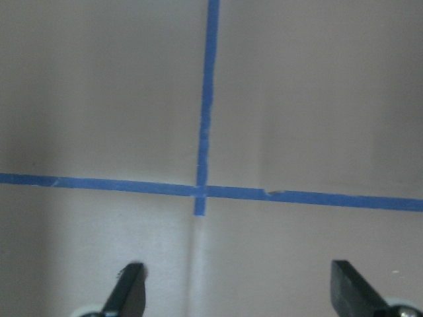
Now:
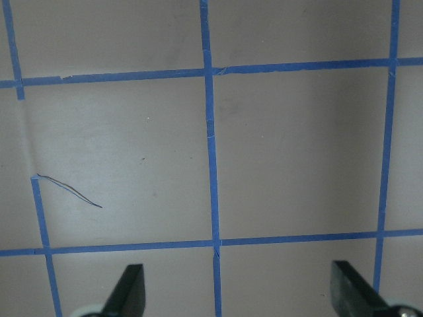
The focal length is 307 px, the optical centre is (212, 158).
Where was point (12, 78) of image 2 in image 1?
[193, 184]
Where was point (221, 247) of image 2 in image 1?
out of view
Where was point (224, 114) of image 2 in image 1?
out of view
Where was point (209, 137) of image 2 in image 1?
out of view
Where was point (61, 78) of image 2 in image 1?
[266, 192]
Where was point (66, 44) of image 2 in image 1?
[283, 145]
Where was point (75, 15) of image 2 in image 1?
[305, 106]
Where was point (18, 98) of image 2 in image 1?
[195, 213]
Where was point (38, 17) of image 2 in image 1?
[249, 104]
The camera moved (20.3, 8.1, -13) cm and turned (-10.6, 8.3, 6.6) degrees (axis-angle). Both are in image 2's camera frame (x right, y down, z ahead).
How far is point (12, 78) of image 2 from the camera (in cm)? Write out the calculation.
Match in image 1: (193, 184)
Lens distortion: small
With the camera's turn undone = (193, 184) rotated by (10.6, -8.3, -6.6) degrees = (147, 132)
Shift in x = 147 - 12 = 135 px
Pixels from centre = 147 - 212 = -65 px
Depth = (focal length * move right - pixels from centre * move ahead) / shift = (307 * 20.3 - (-65) * (-13)) / 135 = (6232.1 - 845) / 135 = 5387.1 / 135 = 39.9 cm
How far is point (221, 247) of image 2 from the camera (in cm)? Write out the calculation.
Match in image 1: out of view, so can't triangulate
Depth ~ 45.1 cm
